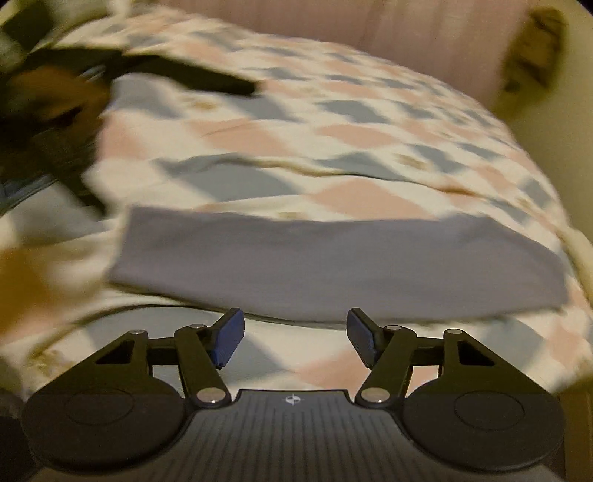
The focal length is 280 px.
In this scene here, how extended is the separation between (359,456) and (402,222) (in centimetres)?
40.5

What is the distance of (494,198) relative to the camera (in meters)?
0.600

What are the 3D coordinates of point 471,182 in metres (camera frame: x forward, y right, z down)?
(0.598, 0.452, -0.181)

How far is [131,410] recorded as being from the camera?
45mm

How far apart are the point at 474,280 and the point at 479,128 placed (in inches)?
37.20

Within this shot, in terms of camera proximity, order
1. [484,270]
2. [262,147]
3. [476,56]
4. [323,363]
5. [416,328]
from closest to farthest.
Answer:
[323,363], [416,328], [484,270], [262,147], [476,56]

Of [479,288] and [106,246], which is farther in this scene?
[479,288]

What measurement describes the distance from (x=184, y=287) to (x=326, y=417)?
0.257m

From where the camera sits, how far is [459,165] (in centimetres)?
63.0

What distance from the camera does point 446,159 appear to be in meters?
0.627

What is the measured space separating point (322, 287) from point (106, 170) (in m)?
0.335

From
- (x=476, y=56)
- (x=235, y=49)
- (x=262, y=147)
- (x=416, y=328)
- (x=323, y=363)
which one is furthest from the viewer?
(x=476, y=56)

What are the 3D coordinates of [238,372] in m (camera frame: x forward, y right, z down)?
(0.232, -0.052, 0.108)

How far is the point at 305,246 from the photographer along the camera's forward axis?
34.6 centimetres

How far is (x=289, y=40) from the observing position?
3.135 feet

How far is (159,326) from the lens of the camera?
0.806ft

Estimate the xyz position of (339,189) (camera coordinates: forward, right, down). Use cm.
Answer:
(44.2, 7.0, -10.4)

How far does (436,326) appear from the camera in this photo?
32.2 cm

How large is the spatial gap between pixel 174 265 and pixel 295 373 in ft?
0.568

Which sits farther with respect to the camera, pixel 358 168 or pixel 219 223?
pixel 358 168

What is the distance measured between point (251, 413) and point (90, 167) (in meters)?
0.402

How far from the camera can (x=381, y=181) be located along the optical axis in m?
0.482

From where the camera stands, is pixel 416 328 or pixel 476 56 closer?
pixel 416 328
